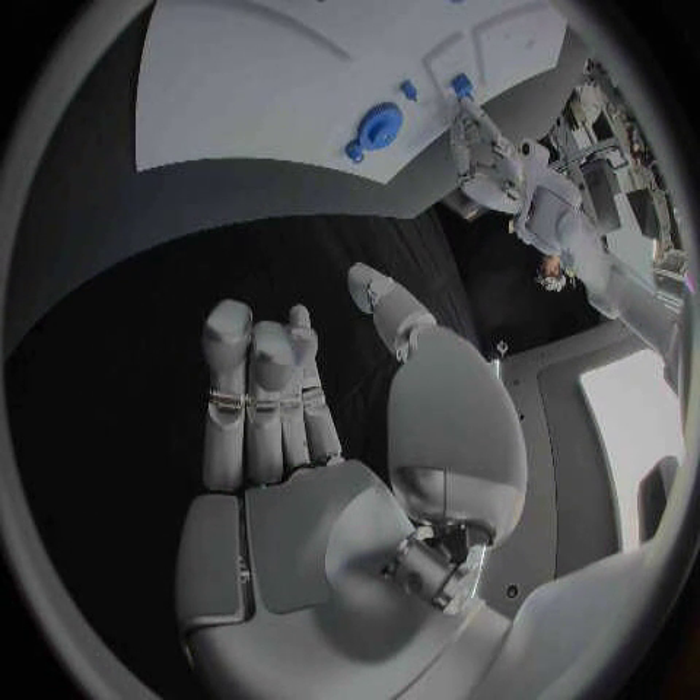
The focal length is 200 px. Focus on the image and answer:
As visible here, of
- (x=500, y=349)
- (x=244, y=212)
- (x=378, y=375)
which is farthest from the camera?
(x=500, y=349)

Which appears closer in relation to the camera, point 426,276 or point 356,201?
point 356,201

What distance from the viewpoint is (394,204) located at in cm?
49.2

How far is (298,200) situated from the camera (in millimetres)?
266

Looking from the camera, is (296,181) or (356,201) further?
(356,201)

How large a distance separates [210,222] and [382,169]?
282 millimetres

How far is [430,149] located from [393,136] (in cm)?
17.9

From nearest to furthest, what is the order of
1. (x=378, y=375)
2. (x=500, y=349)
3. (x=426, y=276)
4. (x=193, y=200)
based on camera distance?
(x=193, y=200), (x=378, y=375), (x=426, y=276), (x=500, y=349)

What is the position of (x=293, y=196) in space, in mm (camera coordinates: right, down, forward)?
(-72, -180, 249)

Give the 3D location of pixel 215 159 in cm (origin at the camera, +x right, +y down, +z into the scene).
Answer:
(-11.6, -13.8, 12.4)

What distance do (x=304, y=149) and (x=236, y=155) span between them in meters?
0.076

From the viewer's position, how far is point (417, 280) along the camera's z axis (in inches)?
55.79

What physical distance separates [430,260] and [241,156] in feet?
6.373

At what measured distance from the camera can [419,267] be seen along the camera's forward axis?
1486mm

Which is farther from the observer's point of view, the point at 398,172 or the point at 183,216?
the point at 398,172

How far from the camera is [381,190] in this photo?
37.3cm

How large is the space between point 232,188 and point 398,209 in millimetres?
518

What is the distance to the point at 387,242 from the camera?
3.679 feet

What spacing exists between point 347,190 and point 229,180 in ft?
0.719

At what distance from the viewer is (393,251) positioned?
1166 millimetres

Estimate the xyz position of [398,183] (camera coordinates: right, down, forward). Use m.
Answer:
(0.123, -0.299, 0.371)

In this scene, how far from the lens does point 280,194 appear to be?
230mm

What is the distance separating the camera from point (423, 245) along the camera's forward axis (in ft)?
5.383
